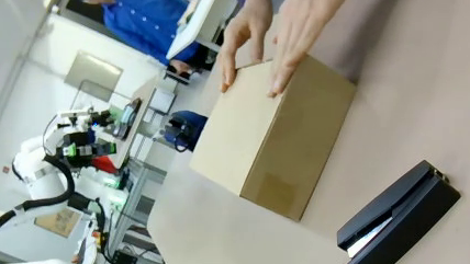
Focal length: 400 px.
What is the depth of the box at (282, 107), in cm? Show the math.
Actual span ≈ 17.7 cm
Endpoints: (241, 196), (306, 57)
Span in pixels = √((306 − 241)² + (196 − 57)²) = 153 px
Depth = focal length × actual span / span in pixels = 400 × 17.7 / 153 = 46.3 cm
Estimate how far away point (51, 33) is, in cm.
575.5
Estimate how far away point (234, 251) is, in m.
0.592
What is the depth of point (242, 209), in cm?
62.5
